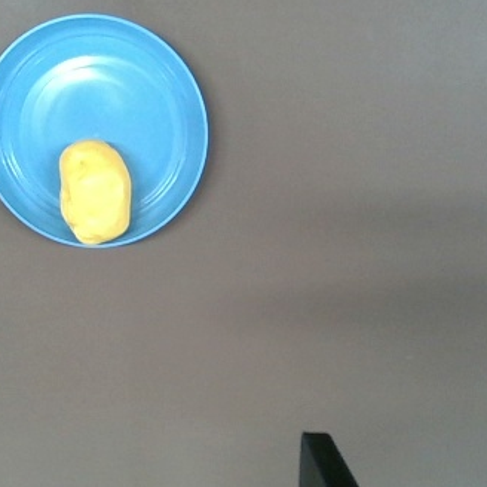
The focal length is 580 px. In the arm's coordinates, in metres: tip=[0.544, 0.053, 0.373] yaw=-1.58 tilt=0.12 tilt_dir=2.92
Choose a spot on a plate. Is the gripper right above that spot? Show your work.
Plate: pixel (89, 76)
Going straight down, the gripper lands at: (168, 206)
Offset right in the image ≈ -0.067 m
Offset up in the image ≈ 0.115 m
Image right, in the arm's axes = (cos(yaw), sin(yaw)) = (cos(-1.58), sin(-1.58)) = (-0.009, -1.000)
Image up, in the arm's axes = (-sin(yaw), cos(yaw)) = (1.000, -0.009)
Move = offset right × image right + offset up × image up = -0.067 × (-0.009, -1.000) + 0.115 × (1.000, -0.009) = (0.116, 0.066) m
Target = tip + move = (0.544, 0.053) + (0.116, 0.066) = (0.660, 0.119) m
Distance to move = √(0.116² + 0.066²) = 0.133 m
Lined up (within 0.02 m)? 0.133 ≥ 0.02, so no
